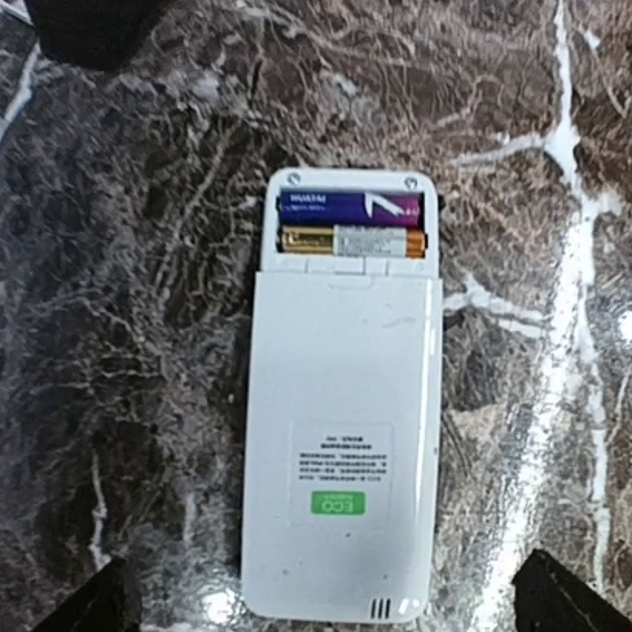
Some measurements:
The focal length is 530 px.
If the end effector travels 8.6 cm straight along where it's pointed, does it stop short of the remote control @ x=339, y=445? no
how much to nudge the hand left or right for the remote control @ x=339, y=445 Best guess: 0.3 cm right.
